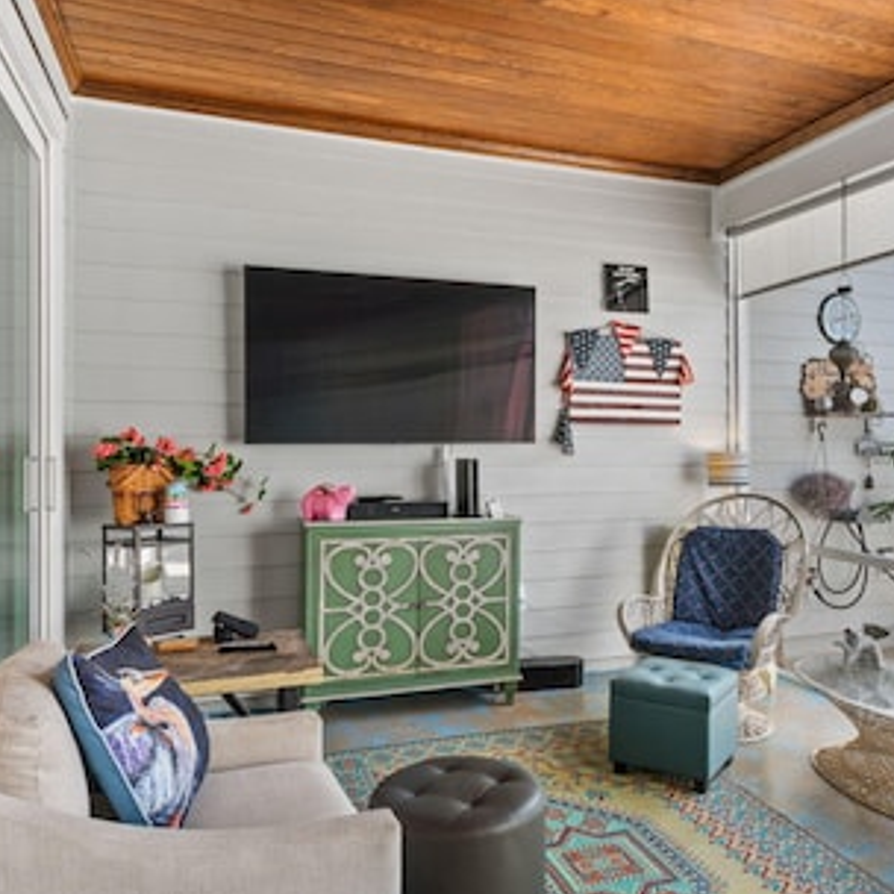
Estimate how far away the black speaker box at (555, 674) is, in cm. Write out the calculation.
Opposite edges: (519, 674), (585, 672)
Actual size ≈ 33.1 cm
Size in pixels = √((585 - 519)² + (674 - 672)²) = 66 px
Focal length ≈ 850 px
Distance = focal length × actual size / size in pixels = 850 × 33.1 / 66 = 426.3 cm
